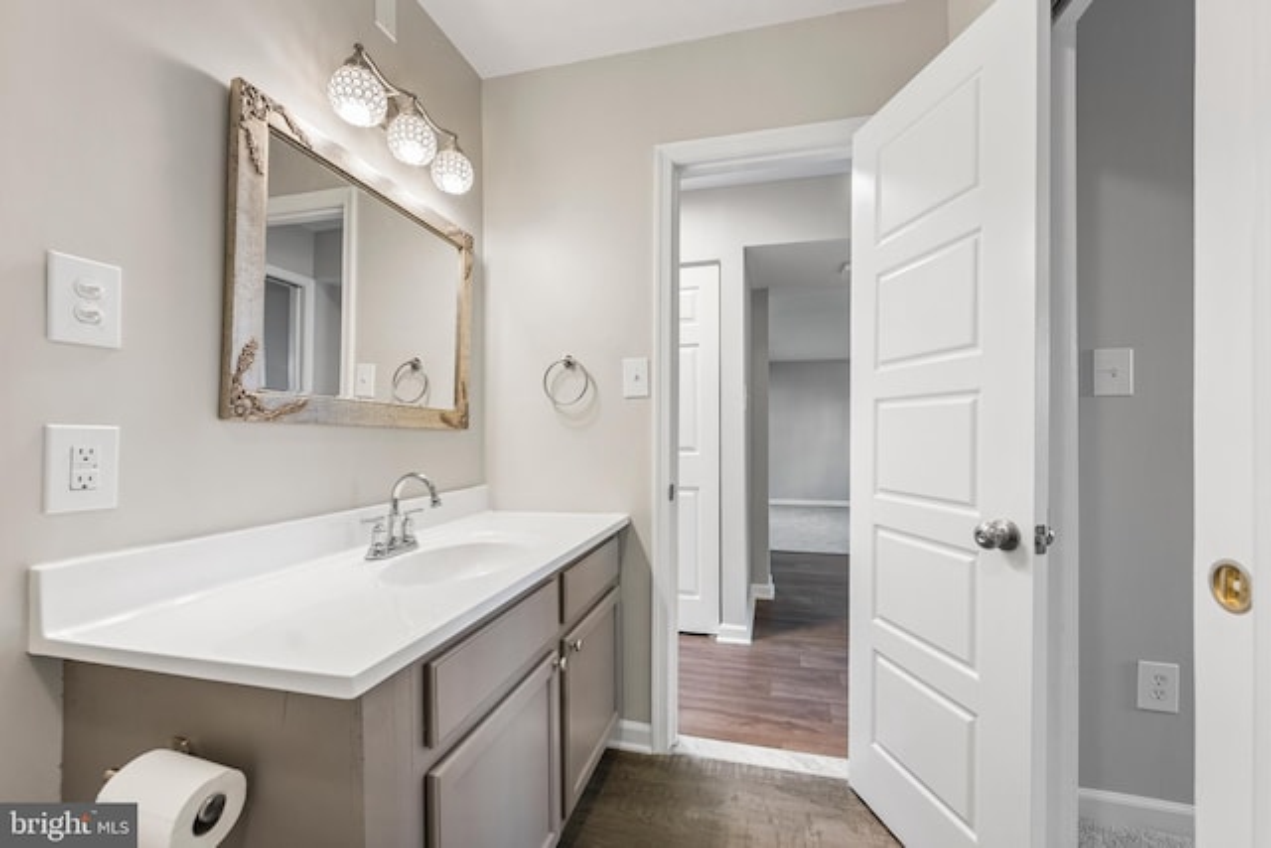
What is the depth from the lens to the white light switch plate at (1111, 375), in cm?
146.4
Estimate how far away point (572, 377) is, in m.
1.951
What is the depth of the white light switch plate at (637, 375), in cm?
186.9
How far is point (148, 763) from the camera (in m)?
0.765
